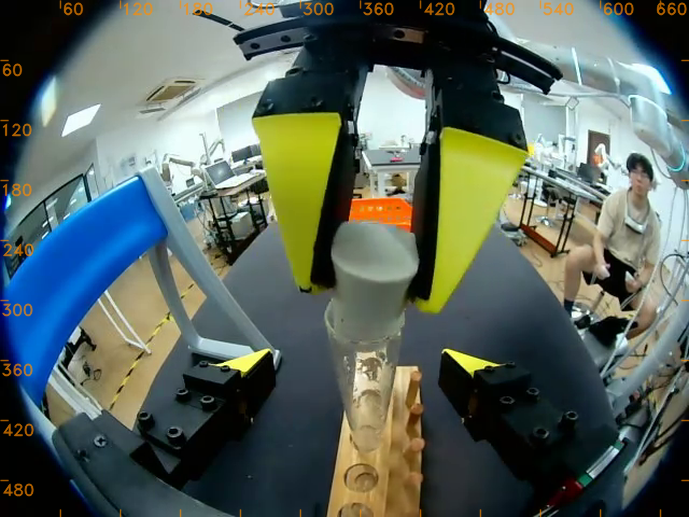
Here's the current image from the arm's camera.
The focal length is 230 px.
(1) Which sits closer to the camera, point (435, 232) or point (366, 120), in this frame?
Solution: Point (435, 232).
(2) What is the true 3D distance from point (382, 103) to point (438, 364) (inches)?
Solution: Approximately 204 inches.
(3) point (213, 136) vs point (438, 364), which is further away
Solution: Point (213, 136).
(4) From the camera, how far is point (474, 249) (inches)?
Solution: Approximately 3 inches.
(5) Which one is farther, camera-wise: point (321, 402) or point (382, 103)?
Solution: Point (382, 103).
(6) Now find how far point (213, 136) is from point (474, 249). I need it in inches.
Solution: Approximately 263 inches.
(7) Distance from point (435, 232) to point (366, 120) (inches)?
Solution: Approximately 203 inches.
